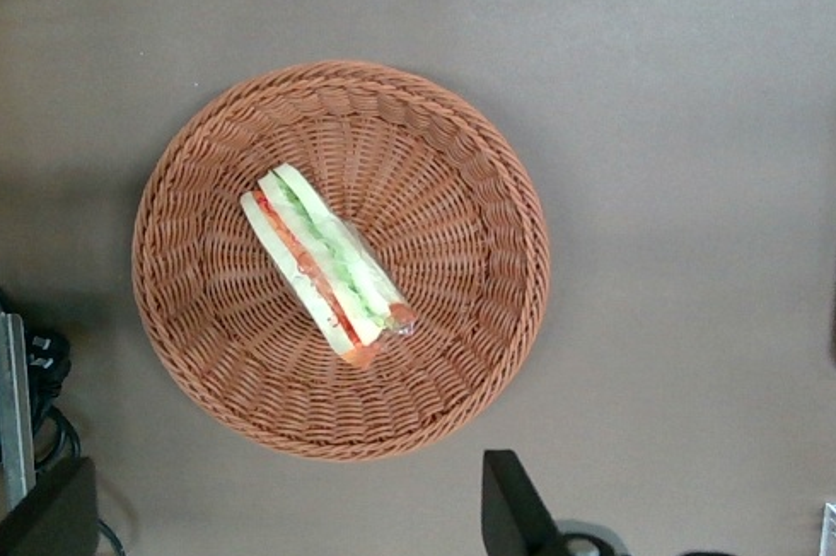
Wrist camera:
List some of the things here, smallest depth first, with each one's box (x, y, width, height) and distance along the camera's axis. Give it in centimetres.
wrapped sandwich: [241, 164, 174, 204], 40.5 cm
brown wicker basket: [133, 61, 416, 399], 49.4 cm

